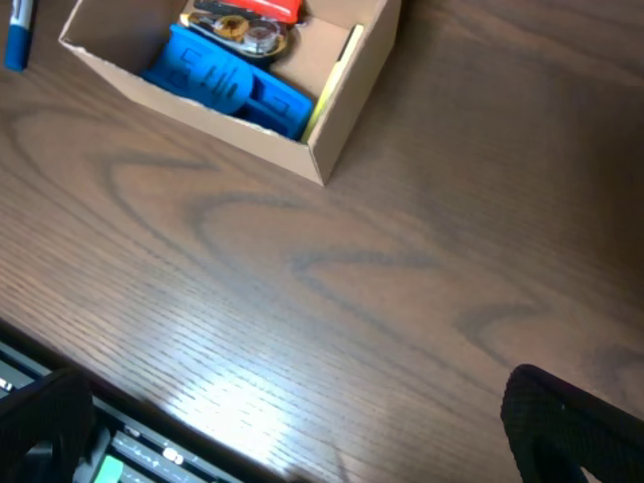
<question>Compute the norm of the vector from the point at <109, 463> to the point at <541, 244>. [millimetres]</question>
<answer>about 366 mm</answer>
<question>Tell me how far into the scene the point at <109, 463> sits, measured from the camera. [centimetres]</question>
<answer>about 32.0 cm</answer>
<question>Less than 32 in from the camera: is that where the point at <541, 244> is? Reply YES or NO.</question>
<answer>YES</answer>
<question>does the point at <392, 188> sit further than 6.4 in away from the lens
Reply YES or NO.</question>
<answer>YES</answer>
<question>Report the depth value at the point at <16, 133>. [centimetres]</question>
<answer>about 38.1 cm</answer>
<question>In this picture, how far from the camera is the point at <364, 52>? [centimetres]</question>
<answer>about 26.6 cm</answer>
